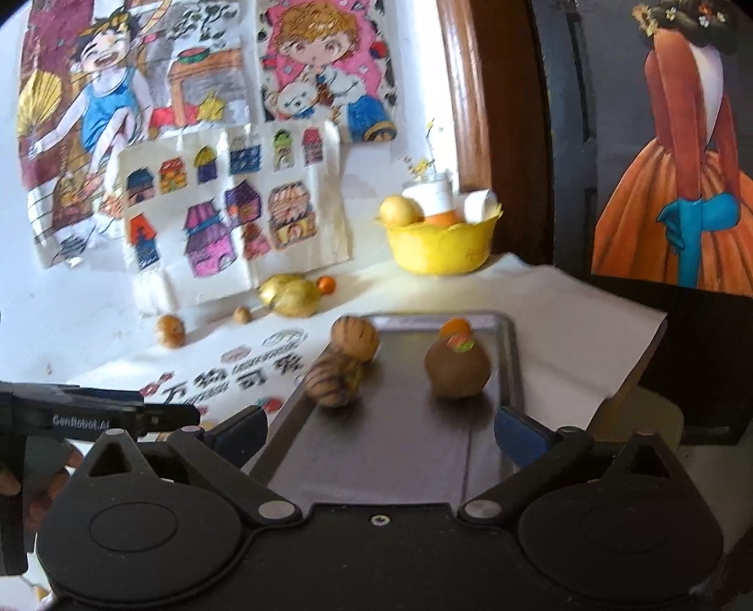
Looking through the camera, the sticker near (x=291, y=211) is about 53.6 cm away.
To grasp the kiwi near (x=459, y=365), the gripper must open about 5.5 cm.
